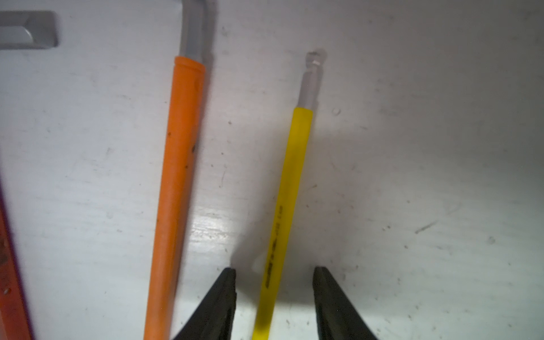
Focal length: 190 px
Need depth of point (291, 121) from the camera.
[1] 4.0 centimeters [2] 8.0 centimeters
2
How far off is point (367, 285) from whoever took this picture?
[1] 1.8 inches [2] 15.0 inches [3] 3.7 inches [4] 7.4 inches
3
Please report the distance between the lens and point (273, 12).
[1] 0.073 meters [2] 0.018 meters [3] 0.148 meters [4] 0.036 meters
1
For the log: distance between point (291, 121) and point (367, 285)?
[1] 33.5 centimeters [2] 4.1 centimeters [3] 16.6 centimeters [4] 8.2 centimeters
4
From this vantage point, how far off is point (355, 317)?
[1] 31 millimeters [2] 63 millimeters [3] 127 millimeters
2
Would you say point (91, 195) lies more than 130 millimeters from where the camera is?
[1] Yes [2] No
2
